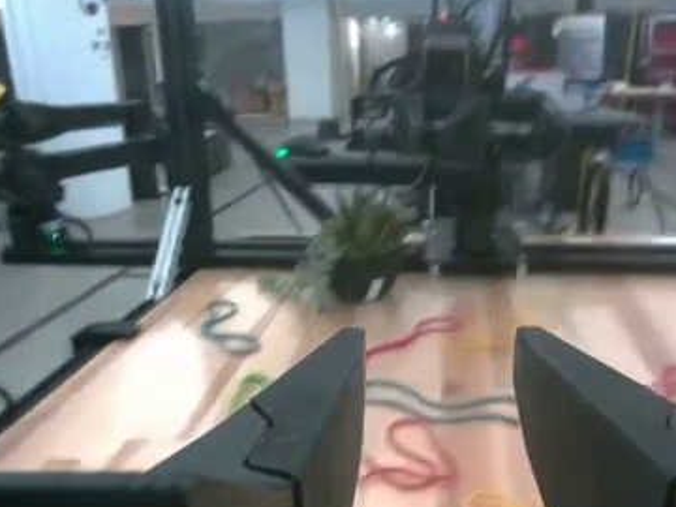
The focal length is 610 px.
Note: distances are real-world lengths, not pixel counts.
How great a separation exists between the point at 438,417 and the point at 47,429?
289mm

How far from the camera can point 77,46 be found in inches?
137.19

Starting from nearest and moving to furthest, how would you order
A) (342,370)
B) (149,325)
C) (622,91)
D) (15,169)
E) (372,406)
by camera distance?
1. (342,370)
2. (372,406)
3. (149,325)
4. (15,169)
5. (622,91)

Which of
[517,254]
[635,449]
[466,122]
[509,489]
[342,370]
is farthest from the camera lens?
[517,254]

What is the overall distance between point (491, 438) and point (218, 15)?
14.035 feet

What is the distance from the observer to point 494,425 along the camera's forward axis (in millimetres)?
438

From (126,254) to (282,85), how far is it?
3.633 m

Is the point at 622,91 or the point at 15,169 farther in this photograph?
the point at 622,91

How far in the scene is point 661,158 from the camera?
14.203 ft

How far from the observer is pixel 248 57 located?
425.4 centimetres

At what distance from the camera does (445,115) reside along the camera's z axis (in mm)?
587

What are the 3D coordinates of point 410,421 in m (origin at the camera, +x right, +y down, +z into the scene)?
(0.054, 0.124, 0.450)

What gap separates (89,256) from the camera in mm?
863

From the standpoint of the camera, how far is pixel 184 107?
76.1cm

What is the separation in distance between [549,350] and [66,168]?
848mm

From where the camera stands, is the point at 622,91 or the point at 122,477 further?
the point at 622,91

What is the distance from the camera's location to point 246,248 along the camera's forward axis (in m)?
0.845

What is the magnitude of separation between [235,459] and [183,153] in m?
0.751

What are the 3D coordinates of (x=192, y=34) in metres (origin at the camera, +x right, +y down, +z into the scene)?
(-0.173, -0.263, 0.744)

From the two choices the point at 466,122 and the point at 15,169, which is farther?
the point at 15,169

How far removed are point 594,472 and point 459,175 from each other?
67.7 cm

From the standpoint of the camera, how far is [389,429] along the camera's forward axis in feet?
1.447

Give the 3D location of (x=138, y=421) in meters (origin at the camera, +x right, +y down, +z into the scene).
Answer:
(-0.149, 0.126, 0.471)
